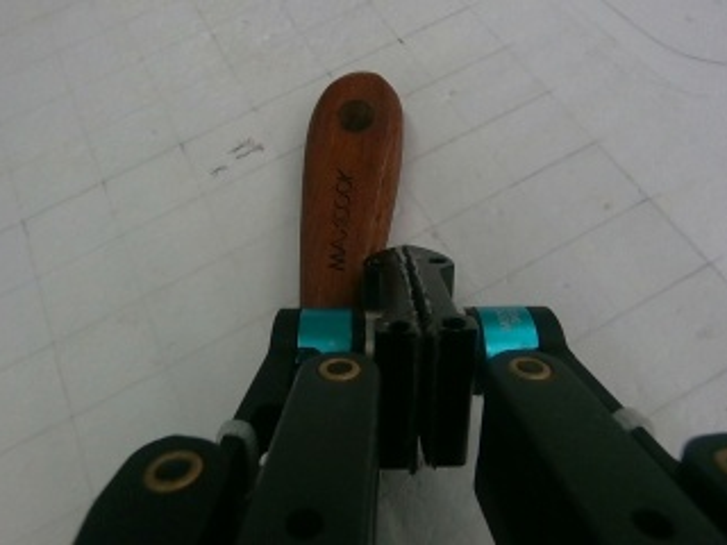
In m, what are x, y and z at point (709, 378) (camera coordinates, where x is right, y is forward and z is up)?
(0.070, 0.101, -0.021)

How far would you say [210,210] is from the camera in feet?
0.418

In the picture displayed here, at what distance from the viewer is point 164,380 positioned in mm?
111

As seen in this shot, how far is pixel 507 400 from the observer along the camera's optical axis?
6.3 centimetres

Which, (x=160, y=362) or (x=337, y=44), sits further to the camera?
(x=337, y=44)

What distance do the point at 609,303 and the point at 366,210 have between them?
2.26 inches

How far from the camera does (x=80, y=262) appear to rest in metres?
0.125

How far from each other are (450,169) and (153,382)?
0.088m

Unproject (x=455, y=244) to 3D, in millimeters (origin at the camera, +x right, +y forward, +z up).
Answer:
(22, 117, 7)

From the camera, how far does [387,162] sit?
0.330 ft

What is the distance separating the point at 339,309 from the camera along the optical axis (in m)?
0.083

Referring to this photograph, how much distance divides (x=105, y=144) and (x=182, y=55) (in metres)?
0.037

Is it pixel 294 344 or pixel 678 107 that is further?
pixel 678 107

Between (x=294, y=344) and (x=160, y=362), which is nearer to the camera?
(x=294, y=344)

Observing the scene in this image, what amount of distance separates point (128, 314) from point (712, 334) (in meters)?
0.131

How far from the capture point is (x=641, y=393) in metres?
0.101

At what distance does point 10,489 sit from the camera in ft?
0.343

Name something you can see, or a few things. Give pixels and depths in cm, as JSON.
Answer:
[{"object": "wooden spatula", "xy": [348, 189], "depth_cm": 9.8}]
